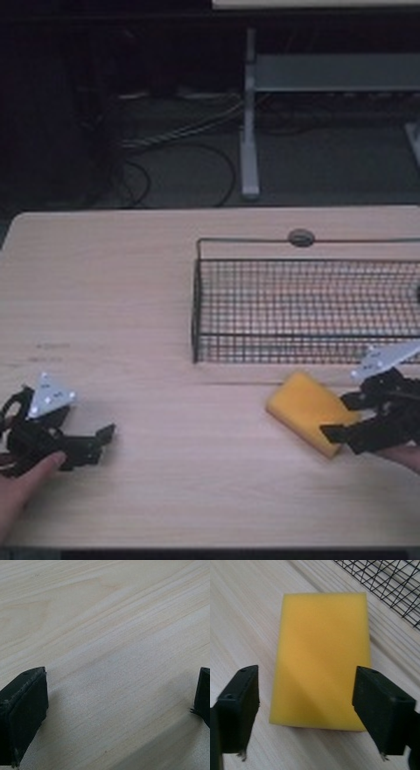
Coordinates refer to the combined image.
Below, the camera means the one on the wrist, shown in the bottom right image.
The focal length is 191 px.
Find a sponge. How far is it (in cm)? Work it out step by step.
Pixel: (323, 655)
Edges: (317, 727), (327, 593)
Size in the image = √((327 − 317)² + (727 − 593)²) = 134 px
True size ≈ 10.5 cm
Distance = focal length × true size / size in the image = 191 × 10.5 / 134 = 15.0 cm
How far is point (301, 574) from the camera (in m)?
0.204
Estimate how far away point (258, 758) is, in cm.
15.0
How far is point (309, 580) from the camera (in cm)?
20.0
